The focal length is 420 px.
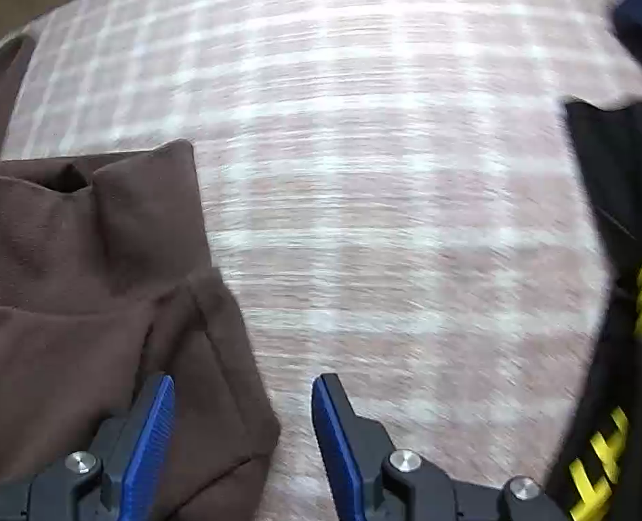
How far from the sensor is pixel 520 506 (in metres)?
0.067

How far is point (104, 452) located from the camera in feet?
0.240

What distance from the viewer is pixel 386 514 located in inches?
2.74

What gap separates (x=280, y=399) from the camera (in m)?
0.217

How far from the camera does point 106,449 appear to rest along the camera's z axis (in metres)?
0.074

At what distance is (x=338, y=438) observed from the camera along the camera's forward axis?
90 millimetres

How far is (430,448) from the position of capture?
0.204 m

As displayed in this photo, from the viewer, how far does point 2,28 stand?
0.341 meters

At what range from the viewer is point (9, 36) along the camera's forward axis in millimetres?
353

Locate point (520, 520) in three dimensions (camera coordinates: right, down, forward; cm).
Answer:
(4.1, 4.9, 6.3)
